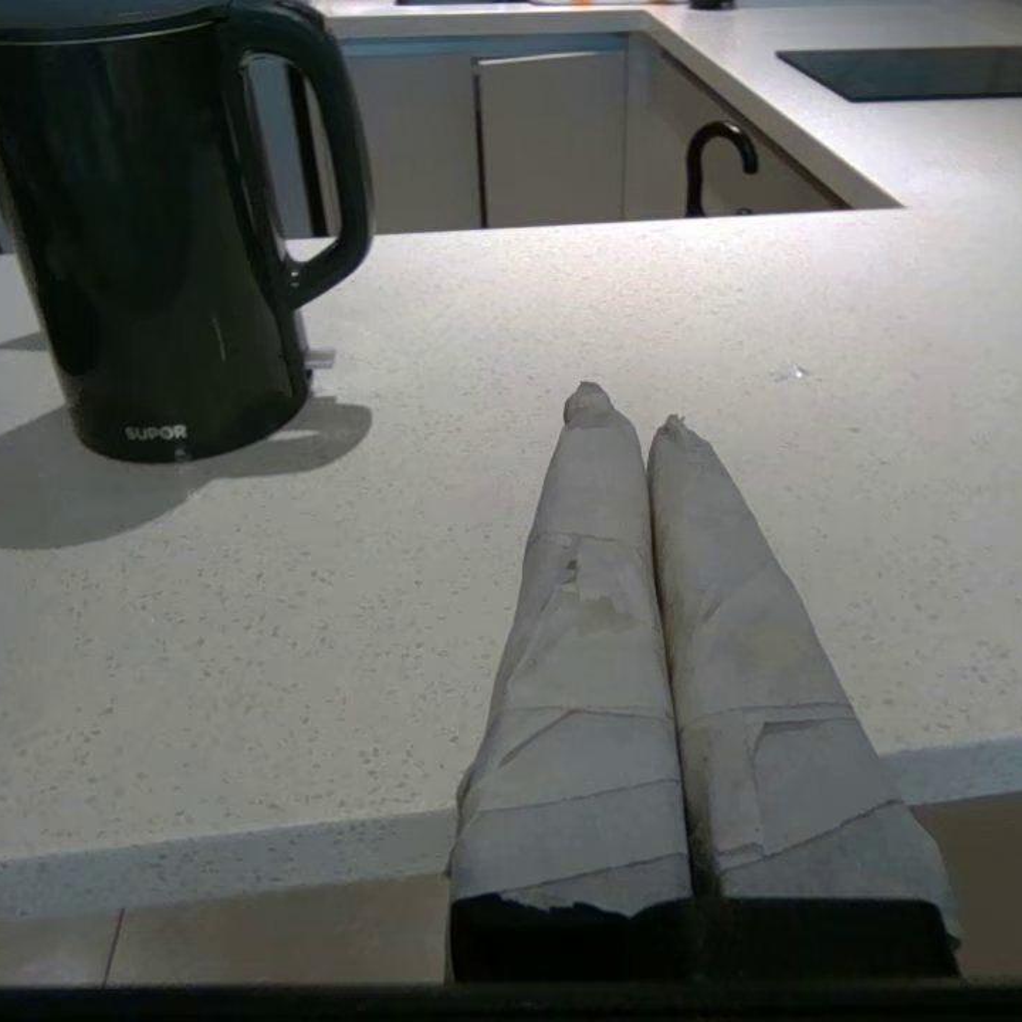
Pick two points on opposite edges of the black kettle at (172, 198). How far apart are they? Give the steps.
Physical size ≈ 18.7 cm
Opposite edges: (17, 256), (362, 128)
Size in the image = √((362 − 17)² + (256 − 128)²) = 368 px
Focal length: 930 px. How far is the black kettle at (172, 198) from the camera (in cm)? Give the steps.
Depth = focal length × physical size / size in the image = 930 × 18.7 / 368 = 47.3 cm
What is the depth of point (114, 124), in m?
0.428
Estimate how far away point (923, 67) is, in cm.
127.9
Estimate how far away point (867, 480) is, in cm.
49.8
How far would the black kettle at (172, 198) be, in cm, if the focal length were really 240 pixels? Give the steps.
Depth = focal length × physical size / size in the image = 240 × 18.7 / 368 = 12.2 cm
